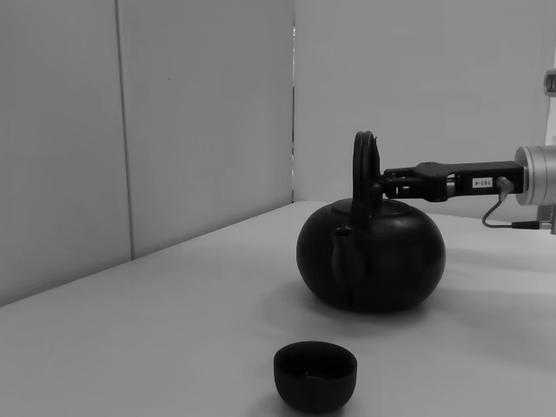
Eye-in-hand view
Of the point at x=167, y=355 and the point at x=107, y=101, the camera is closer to the point at x=167, y=355.
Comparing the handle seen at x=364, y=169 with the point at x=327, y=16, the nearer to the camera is the handle seen at x=364, y=169.
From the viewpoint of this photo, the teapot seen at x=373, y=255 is 42.7 centimeters away.
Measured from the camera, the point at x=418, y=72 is 81.6 centimeters away.
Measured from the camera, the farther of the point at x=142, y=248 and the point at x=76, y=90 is the point at x=142, y=248.
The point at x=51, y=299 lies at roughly 50.5 centimeters from the camera.
